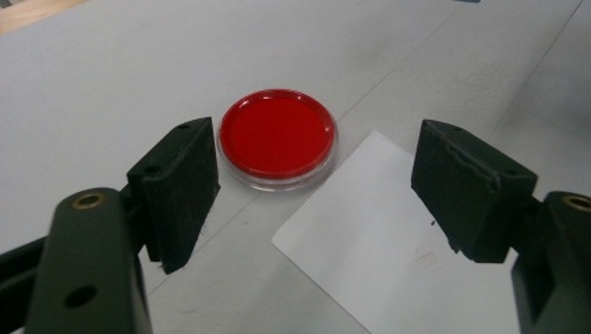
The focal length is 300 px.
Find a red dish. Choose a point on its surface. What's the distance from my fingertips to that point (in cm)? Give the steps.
Where the fingertips would meet: pixel (308, 154), depth ≈ 10.8 cm
Red dish: pixel (278, 139), depth ≈ 19.9 cm
Forward = object depth - fingertip depth = 19.9 - 10.8 = 9.1 cm
Right of the fingertips ≈ -1.6 cm
Down from the fingertips ≈ -1.3 cm
Straight-line distance = sqrt(forward^2 + right^2 + down^2) = sqrt(9.1^2 + (-1.6)^2 + (-1.3)^2) = 9.3 cm
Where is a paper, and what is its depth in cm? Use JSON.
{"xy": [389, 235], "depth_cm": 17.6}
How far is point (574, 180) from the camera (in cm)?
20.0
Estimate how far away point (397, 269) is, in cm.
16.5
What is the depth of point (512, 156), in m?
0.211
